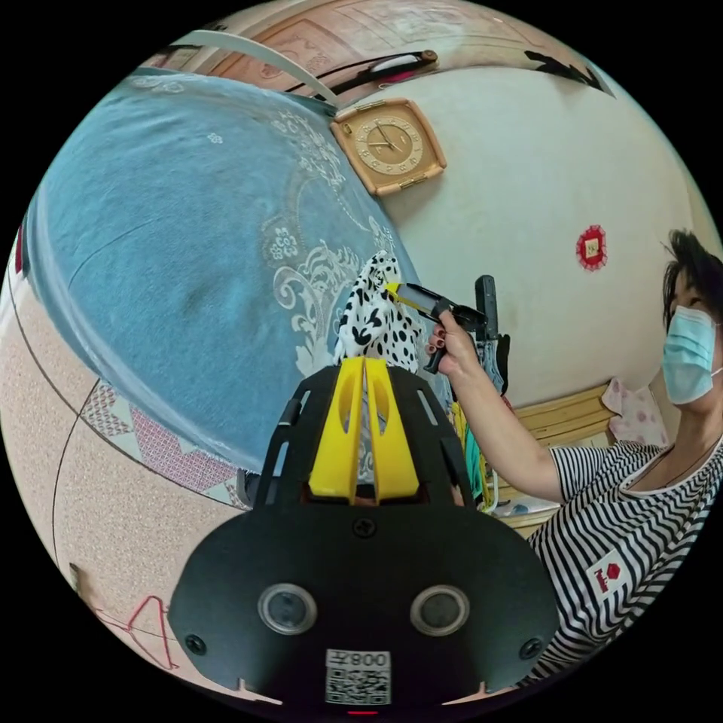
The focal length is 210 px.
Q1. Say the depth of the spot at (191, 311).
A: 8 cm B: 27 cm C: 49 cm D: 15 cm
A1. D: 15 cm

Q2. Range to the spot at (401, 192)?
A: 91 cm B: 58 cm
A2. A: 91 cm

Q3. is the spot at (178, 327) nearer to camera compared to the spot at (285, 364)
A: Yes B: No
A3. A: Yes

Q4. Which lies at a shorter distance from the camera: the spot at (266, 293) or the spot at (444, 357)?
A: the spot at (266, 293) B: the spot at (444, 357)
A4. A: the spot at (266, 293)

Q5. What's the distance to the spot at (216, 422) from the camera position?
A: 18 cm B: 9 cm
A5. A: 18 cm

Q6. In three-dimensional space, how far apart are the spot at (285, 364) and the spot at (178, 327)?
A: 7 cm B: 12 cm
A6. B: 12 cm

